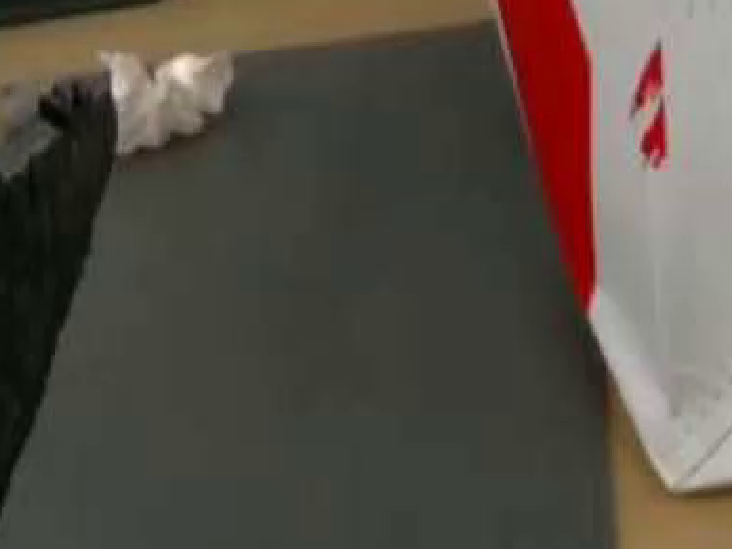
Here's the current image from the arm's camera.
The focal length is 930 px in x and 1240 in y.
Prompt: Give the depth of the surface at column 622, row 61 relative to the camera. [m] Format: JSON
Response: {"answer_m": 0.217}

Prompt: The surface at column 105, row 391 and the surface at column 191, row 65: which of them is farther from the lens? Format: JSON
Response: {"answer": "surface at column 191, row 65"}

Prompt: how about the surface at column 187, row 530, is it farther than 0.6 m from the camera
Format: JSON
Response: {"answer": false}

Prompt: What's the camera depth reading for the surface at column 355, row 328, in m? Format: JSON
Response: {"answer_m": 0.335}

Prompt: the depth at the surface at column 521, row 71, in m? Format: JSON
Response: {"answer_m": 0.271}

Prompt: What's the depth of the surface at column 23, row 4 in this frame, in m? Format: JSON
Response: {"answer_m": 0.792}

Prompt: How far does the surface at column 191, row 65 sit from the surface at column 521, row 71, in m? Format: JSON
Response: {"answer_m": 0.265}

